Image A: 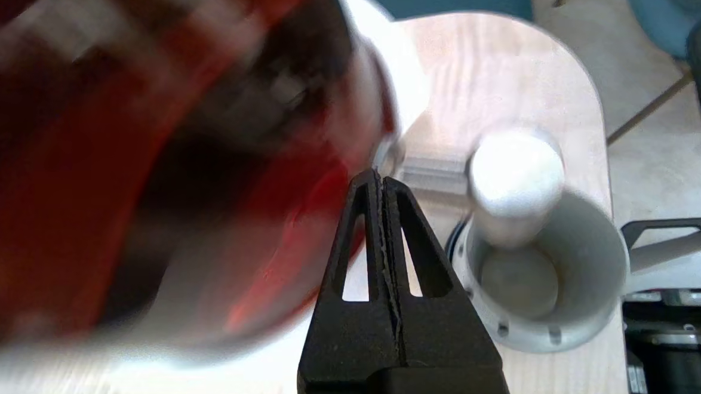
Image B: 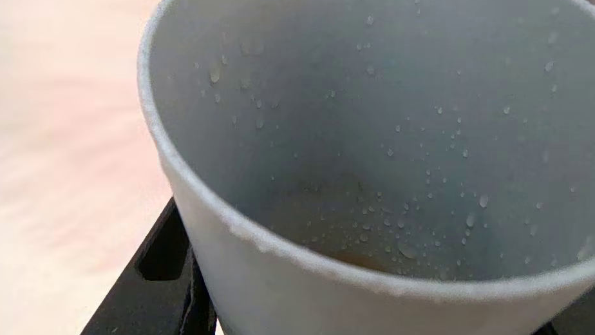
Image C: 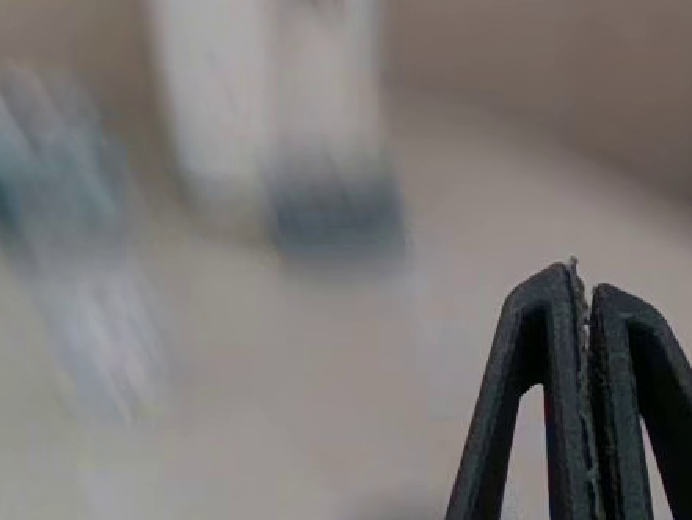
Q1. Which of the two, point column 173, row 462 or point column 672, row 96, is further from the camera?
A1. Point column 672, row 96.

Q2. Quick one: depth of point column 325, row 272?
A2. Roughly 0.90 m.

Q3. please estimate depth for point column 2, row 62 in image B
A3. Roughly 0.45 m.

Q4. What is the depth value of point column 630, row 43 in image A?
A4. Roughly 1.15 m.

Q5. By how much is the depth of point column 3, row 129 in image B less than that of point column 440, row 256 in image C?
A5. 0.53 m.

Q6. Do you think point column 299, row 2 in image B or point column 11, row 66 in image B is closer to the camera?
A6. Point column 299, row 2 in image B.

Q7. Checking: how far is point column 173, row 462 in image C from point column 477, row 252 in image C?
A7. Roughly 0.38 m.

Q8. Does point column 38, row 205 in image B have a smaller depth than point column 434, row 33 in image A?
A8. Yep.

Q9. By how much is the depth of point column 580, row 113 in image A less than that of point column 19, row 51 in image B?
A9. 0.08 m.

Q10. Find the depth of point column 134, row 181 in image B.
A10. Roughly 0.35 m.

